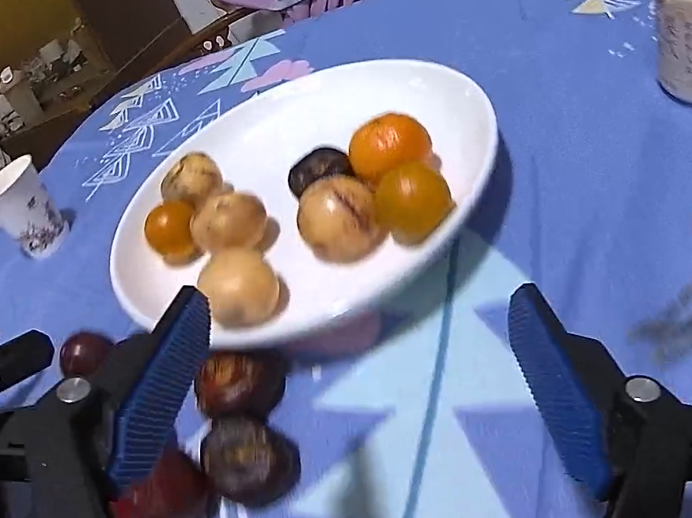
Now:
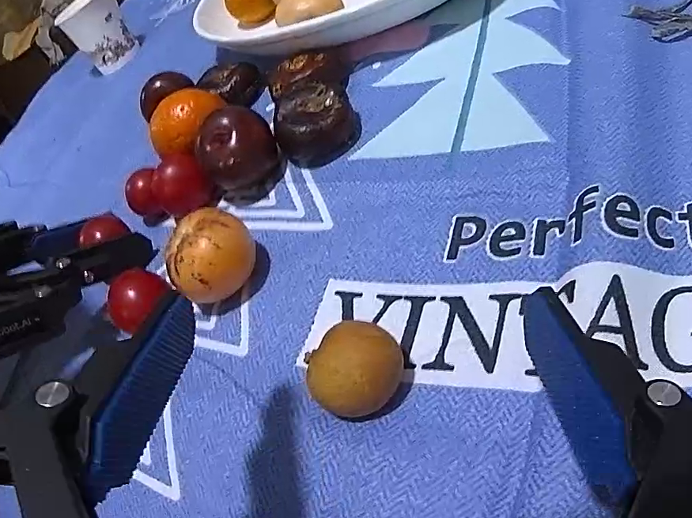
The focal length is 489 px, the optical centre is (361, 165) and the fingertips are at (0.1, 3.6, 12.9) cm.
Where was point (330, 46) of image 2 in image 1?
[261, 350]
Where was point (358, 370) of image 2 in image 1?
out of view
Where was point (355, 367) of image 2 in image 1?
out of view
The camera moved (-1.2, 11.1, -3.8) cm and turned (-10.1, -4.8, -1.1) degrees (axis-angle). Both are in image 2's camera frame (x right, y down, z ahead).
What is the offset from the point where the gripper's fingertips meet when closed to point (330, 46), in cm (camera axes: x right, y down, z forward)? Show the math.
Match in image 1: (261, 350)
Lens distortion: significant, but it mostly cancels in the depth
Corrected for the turn = (261, 350) rotated by (10.1, 4.8, 1.1) degrees = (304, 254)
Parallax in y = 254 - 46 = 208 px
Pixels from centre = 254 - 165 = 89 px
Depth = (focal length * move down - pixels from centre * move ahead) / parallax = (489 * 11.1 - 89 * (-3.8)) / 208 = (5427.9 - (-338.2)) / 208 = 5766.1 / 208 = 27.7 cm
Right of the camera: about -1.7 cm
Down from the camera: about -6.9 cm
Offset = (right, down, depth) - fingertips = (-1.7, -6.9, 27.7) - (0.1, 3.6, 12.9) = (-1.8, -10.5, 14.8) cm
Would closing now pinch that exact spot? no
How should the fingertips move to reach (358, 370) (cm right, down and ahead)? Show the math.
Match in image 1: out of view, so can't triangulate
Depth: about 12.3 cm
Right of the camera: about -0.1 cm
Down from the camera: about 5.5 cm
Offset = (right, down, depth) - fingertips = (-0.1, 5.5, 12.3) - (0.1, 3.6, 12.9) = (-0.2, 1.9, -0.6) cm
Would closing now pinch that exact spot? maybe
